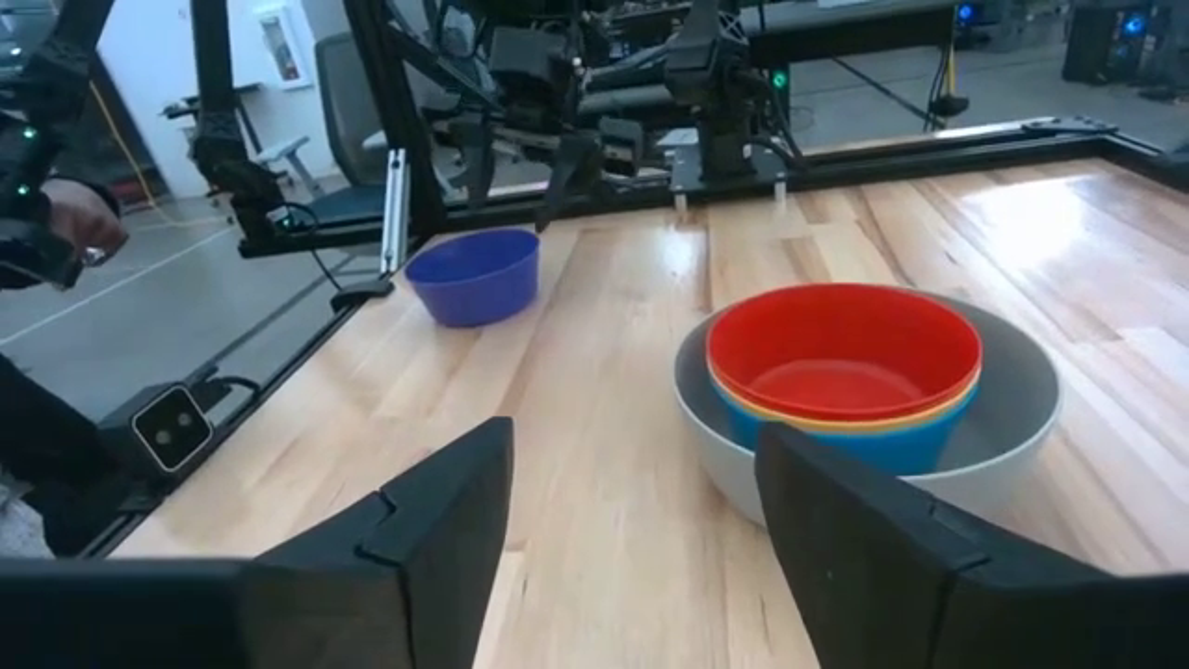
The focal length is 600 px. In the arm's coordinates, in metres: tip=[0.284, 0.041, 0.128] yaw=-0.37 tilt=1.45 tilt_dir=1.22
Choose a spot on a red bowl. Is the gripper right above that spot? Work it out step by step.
Red bowl: at (846, 350)
Spot straight below the gripper: below the picture
Error right in the picture ≈ 0.111 m
Error up in the picture ≈ 0.195 m
Picture right, in the arm's axes = (cos(yaw), sin(yaw)) = (cos(-0.37), sin(-0.37)) = (0.932, -0.362)
Picture up, in the arm's axes = (-sin(yaw), cos(yaw)) = (0.362, 0.932)
Move = error right × picture right + error up × picture up = 0.111 × (0.932, -0.362) + 0.195 × (0.362, 0.932) = (0.174, 0.142) m
Goal = tip + move = (0.284, 0.041) + (0.174, 0.142) = (0.458, 0.183) m
Length of the move = √(0.174² + 0.142²) = 0.225 m
Lined up (within 0.02 m)? 0.225 ≥ 0.02, so no
